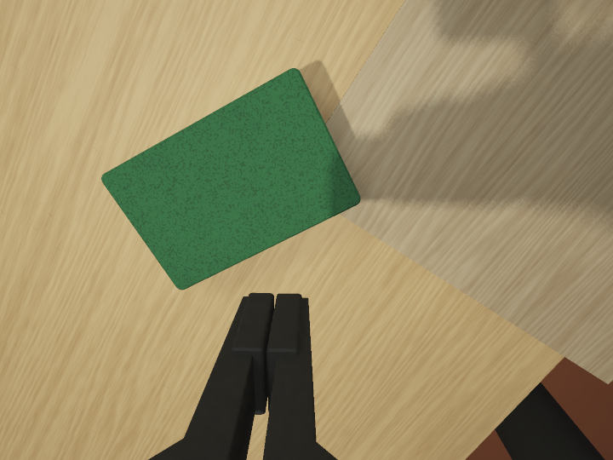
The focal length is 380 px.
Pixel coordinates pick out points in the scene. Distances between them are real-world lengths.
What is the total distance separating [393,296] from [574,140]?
13.8 cm

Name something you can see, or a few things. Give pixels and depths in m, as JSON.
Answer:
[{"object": "sponge", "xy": [235, 181], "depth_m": 0.189}]

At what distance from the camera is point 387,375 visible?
0.899ft

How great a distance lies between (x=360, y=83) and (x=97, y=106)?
0.477 ft

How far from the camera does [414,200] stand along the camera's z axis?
9.00 inches

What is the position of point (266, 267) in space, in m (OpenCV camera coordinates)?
(-0.026, 0.024, 0.245)

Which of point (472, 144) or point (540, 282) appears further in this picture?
point (540, 282)

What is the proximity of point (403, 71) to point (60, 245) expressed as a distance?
0.752 feet

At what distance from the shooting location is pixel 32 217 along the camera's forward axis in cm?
23.3

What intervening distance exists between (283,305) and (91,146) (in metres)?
0.180

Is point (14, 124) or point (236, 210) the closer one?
point (236, 210)

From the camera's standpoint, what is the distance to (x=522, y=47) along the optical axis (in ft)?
0.661

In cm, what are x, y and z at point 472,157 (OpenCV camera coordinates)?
(9.6, -4.2, 22.0)

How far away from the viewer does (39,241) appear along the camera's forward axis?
23.8 centimetres

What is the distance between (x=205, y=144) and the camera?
183 mm

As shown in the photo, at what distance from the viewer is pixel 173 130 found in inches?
8.54

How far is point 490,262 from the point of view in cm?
24.2

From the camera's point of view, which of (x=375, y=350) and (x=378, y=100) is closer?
(x=378, y=100)
